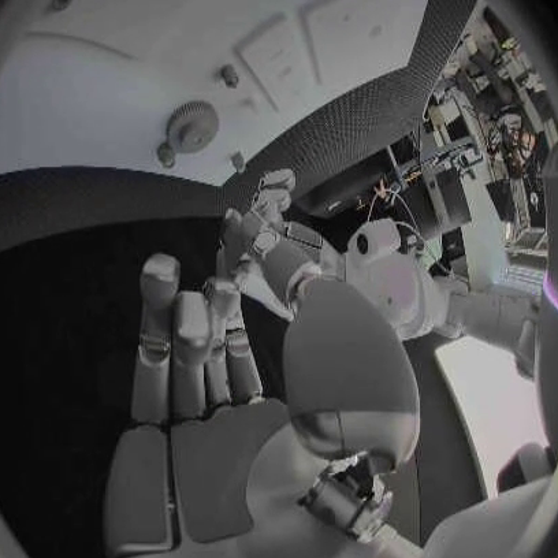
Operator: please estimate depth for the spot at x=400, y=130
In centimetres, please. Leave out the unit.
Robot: 43.9
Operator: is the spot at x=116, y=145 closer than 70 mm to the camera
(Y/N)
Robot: N.
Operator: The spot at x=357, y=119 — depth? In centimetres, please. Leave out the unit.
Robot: 32.6
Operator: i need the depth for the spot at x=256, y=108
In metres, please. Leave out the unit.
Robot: 0.201
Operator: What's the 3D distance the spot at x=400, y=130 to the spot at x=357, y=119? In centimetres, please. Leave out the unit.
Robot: 25.4
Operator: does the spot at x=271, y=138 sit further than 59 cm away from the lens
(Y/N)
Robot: N.
